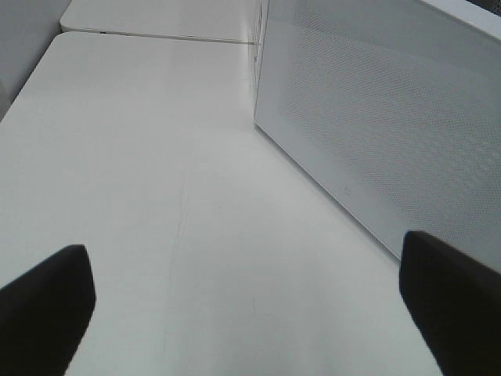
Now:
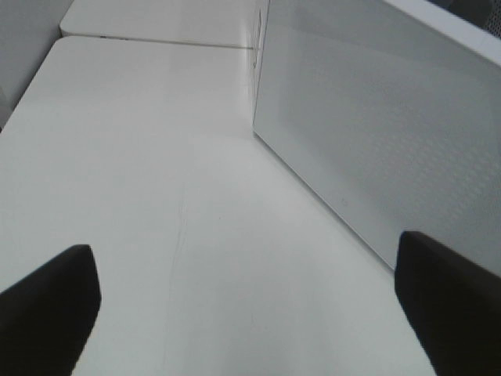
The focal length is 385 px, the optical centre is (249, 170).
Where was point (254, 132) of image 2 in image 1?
[256, 124]
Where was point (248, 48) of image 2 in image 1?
[249, 43]
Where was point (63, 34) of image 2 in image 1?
[63, 30]
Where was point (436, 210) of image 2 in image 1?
[436, 201]
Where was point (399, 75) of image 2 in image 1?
[399, 65]
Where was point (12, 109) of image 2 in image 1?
[12, 102]
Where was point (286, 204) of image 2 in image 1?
[286, 197]
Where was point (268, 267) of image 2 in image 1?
[268, 259]
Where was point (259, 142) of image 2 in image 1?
[259, 137]
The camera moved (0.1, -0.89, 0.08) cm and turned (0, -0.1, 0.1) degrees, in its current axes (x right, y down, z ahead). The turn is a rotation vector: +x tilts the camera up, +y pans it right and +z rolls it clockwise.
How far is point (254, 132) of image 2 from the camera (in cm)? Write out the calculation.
Same point in image 1: (256, 124)
Lens distortion: small
Without the rotation = (256, 124) rotated by (0, 0.1, -0.1) degrees = (257, 124)
Disparity in y = 124 - 132 = -8 px, too small to triangulate
Estimated depth ≈ 57.4 cm
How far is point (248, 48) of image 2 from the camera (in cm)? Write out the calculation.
Same point in image 1: (249, 43)
Lens distortion: small
Without the rotation = (249, 43) rotated by (0, 0.1, -0.1) degrees = (249, 43)
Disparity in y = 43 - 48 = -5 px, too small to triangulate
Estimated depth ≈ 72.5 cm
